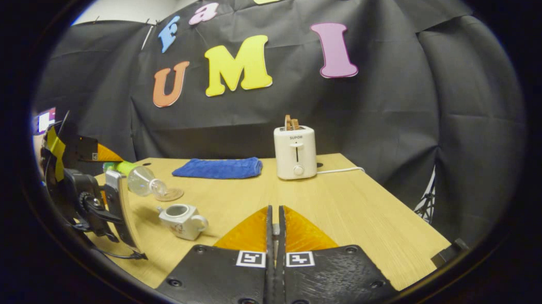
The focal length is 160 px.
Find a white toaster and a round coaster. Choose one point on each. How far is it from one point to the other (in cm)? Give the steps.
White toaster: at (293, 140), depth: about 47.7 cm
Round coaster: at (174, 193), depth: about 38.5 cm
Difference in the image plane: about 39.4 cm
Depth difference = 47.7 - 38.5 = 9.2 cm
Total distance = sqrt(difference in the image plane^2 + depth difference^2) = sqrt(39.4^2 + 9.2^2) = 40.5 cm
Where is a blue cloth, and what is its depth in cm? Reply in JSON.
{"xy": [227, 168], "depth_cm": 59.5}
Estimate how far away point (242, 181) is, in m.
0.505
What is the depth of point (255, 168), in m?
0.578
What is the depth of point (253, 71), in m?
0.717
